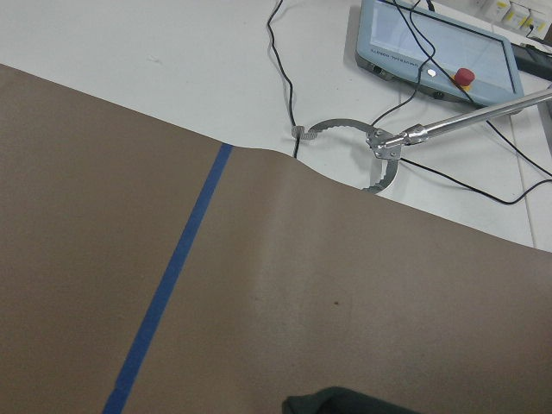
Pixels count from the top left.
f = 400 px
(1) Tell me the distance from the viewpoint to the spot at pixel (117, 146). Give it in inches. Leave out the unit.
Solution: 13.0
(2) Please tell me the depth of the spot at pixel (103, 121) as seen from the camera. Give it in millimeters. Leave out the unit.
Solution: 341
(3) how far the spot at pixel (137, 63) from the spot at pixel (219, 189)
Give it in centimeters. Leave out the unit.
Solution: 31.5
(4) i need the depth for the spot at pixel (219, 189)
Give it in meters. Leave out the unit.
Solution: 0.330
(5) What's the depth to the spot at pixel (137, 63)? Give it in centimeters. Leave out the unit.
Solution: 54.5
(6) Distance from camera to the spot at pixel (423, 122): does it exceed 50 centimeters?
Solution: yes
